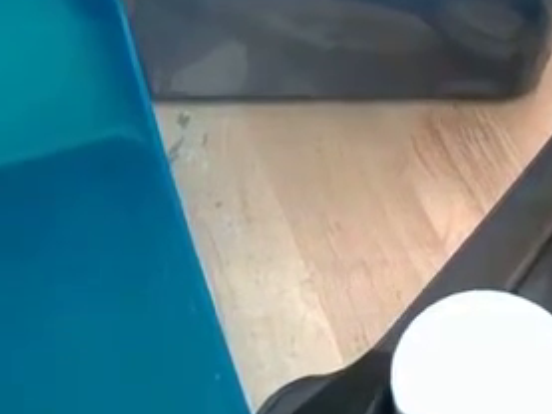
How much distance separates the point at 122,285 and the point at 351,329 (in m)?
0.072

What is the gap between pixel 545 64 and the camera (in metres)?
0.241

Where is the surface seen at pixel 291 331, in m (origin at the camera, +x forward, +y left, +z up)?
(0.194, -0.005, -0.037)

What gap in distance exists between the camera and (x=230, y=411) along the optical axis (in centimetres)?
18.0

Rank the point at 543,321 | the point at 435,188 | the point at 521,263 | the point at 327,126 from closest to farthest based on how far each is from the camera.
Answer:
the point at 543,321 < the point at 521,263 < the point at 435,188 < the point at 327,126

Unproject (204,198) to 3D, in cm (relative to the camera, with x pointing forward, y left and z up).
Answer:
(22.7, 2.3, 0.3)

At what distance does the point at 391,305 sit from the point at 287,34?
11.2cm

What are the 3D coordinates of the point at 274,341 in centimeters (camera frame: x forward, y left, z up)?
(19.3, 0.0, -4.0)

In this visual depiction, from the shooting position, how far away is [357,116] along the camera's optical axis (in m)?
0.241

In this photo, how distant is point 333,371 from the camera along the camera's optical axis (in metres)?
0.185

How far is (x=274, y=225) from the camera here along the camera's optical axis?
217mm

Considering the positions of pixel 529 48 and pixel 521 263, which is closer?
pixel 521 263

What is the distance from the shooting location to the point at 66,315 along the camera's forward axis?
0.206 m

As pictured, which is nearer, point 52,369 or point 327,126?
point 52,369

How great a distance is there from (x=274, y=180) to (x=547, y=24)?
0.385ft

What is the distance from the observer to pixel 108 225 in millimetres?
224

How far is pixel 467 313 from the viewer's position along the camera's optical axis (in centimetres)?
9.0

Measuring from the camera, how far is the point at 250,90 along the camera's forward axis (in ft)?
0.834

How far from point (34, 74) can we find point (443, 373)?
211 mm

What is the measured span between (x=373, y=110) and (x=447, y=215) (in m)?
0.054

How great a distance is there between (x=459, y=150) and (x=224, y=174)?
83 mm

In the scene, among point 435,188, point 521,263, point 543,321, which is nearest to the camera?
point 543,321

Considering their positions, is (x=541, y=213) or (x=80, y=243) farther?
(x=80, y=243)
